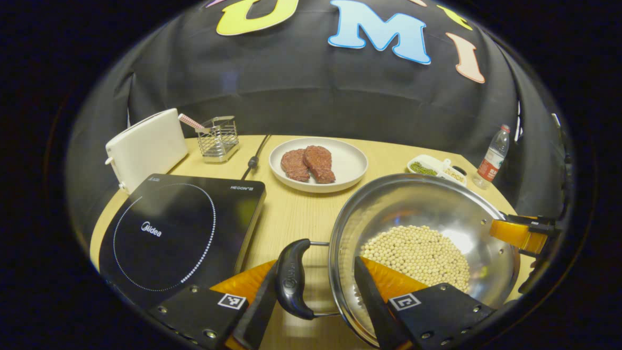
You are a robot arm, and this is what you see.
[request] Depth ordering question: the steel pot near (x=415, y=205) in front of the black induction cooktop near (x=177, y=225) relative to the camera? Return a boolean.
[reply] false
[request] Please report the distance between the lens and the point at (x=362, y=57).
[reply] approximately 400mm
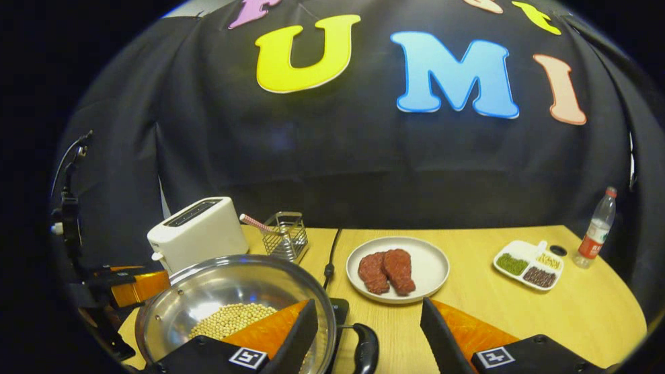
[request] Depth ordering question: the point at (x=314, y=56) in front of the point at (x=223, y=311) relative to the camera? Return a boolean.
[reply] false
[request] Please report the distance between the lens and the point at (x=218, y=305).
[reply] approximately 253mm
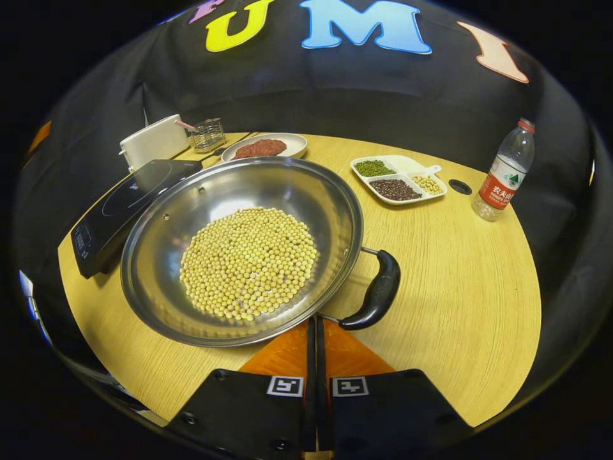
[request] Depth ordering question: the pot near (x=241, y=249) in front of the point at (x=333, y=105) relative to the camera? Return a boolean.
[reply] true
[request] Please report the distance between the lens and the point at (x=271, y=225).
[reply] approximately 262mm
